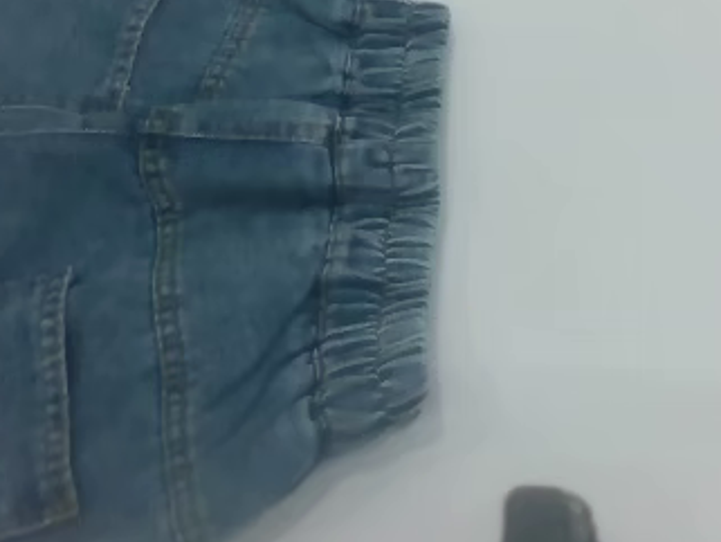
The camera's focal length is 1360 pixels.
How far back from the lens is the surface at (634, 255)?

~540 millimetres

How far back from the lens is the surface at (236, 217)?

~545 millimetres

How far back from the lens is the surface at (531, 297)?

~531 millimetres

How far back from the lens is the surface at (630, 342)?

~516 millimetres

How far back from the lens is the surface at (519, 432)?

~497 millimetres

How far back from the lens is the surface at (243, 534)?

~478 millimetres

